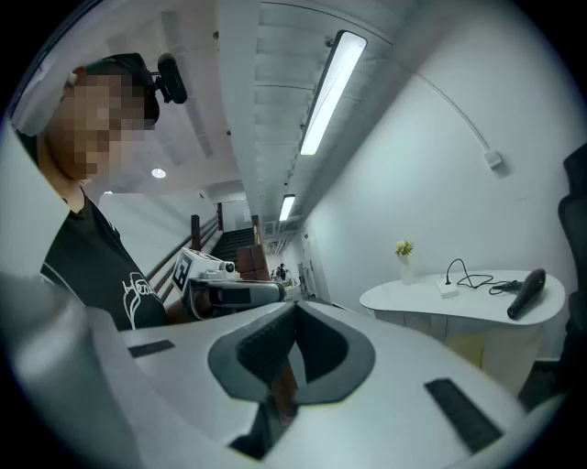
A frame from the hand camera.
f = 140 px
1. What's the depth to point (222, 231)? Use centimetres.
Approx. 458.2 cm
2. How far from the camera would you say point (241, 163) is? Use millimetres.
Approx. 1494 mm
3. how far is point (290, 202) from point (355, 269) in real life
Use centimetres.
Approx. 164.5 cm
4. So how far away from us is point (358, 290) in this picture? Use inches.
Approx. 74.3 in
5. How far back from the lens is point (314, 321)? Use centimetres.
Approx. 8.2 cm
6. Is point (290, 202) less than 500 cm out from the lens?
Yes
